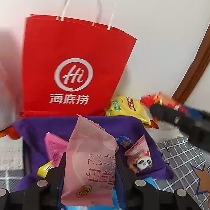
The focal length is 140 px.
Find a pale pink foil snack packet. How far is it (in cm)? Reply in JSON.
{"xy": [90, 163], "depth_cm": 9.4}
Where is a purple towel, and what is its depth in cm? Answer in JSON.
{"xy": [62, 125], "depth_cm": 36.3}
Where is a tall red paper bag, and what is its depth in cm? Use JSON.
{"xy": [74, 72], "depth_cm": 29.1}
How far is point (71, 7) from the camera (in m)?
0.254
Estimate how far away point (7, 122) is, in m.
0.314
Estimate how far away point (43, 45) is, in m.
0.224
